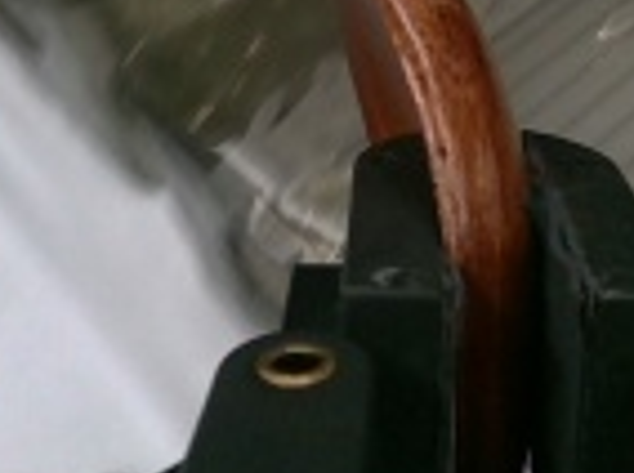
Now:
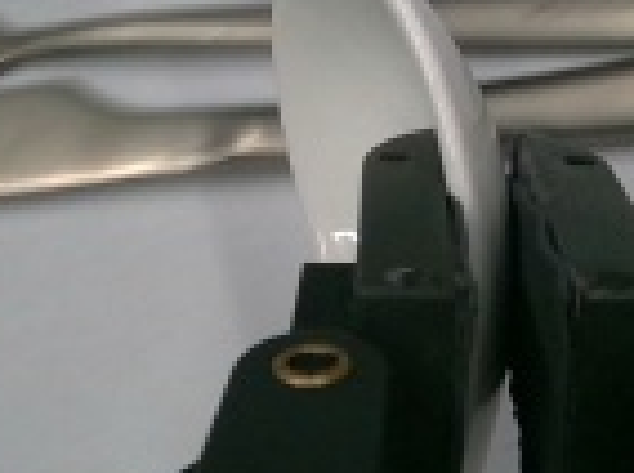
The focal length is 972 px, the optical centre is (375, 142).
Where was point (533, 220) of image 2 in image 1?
on the gripper
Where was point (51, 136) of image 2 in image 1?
out of view
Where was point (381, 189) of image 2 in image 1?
on the gripper
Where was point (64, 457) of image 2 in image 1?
out of view
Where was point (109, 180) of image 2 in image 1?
out of view
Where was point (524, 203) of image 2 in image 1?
on the gripper
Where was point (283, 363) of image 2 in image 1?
on the gripper
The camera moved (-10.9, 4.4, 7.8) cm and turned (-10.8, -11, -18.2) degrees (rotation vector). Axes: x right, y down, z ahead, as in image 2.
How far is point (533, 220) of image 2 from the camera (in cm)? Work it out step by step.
Match in image 1: it moves with the camera, so can't triangulate
Estimated depth ≈ 8.8 cm
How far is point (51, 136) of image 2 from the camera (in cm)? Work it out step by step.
Match in image 1: out of view, so can't triangulate
Estimated depth ≈ 16.1 cm
